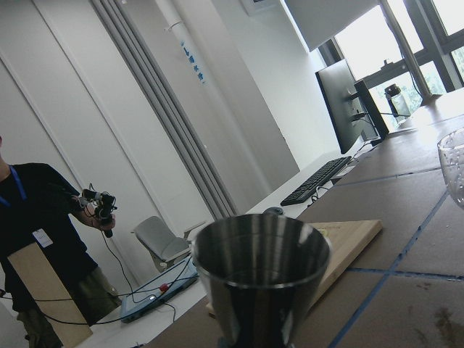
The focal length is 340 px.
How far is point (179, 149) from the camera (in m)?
0.799
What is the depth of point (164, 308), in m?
1.108
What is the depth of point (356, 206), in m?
0.854
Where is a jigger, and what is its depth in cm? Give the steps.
Pixel: (250, 295)
Opposite edges: (201, 280), (320, 280)
Apparent span = 320 - 201 = 119 px
True span ≈ 5.9 cm
Distance = focal length * true span / apparent span = 340 * 5.9 / 119 = 16.9 cm
